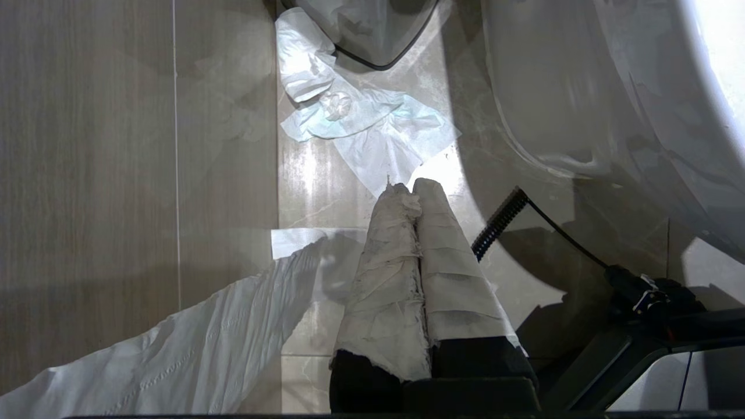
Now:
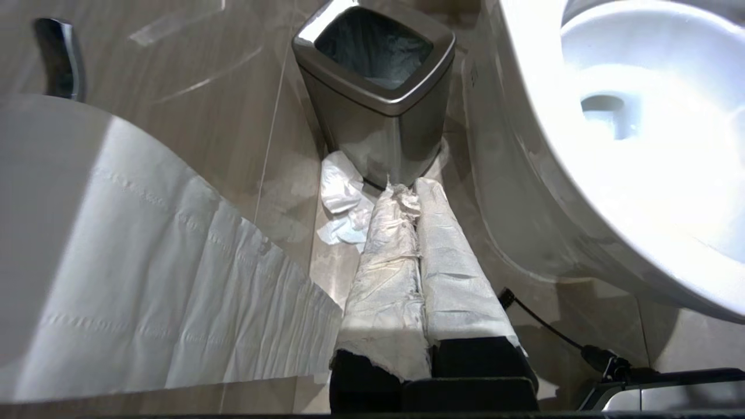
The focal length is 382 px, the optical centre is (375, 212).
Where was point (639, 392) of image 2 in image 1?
[687, 356]
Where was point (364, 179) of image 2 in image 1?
[336, 47]
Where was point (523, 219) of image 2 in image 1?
[556, 109]
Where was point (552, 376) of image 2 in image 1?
[559, 281]
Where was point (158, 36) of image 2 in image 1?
out of view
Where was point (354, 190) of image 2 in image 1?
[324, 66]
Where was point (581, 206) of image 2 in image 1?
[713, 157]
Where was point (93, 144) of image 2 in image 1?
out of view
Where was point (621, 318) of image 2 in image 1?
[646, 216]
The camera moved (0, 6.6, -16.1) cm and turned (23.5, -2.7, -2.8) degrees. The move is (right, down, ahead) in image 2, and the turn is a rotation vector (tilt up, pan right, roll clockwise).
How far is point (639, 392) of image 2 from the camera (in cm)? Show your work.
Match in image 1: (687, 356)
Lens distortion: small
With the camera's turn undone = (687, 356) rotated by (-23.5, 2.7, 2.8) degrees = (815, 623)
Disparity in y = 623 - 392 = 231 px
Pixels from centre = 623 - 212 = 411 px
Depth = (focal length × move down - pixels from centre × move ahead) / disparity = (382 × 6.6 - 411 × (-16.1)) / 231 = (2521.2 - (-6617.1)) / 231 = 9138.3 / 231 = 39.6 cm
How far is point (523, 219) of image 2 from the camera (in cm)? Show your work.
Match in image 1: (556, 109)
Lens distortion: small
With the camera's turn undone = (556, 109) rotated by (-23.5, 2.7, 2.8) degrees = (576, 277)
Disparity in y = 277 - 219 = 58 px
Pixels from centre = 277 - 212 = 65 px
Depth = (focal length × move down - pixels from centre × move ahead) / disparity = (382 × 6.6 - 65 × (-16.1)) / 58 = (2521.2 - (-1046.5)) / 58 = 3567.7 / 58 = 61.5 cm
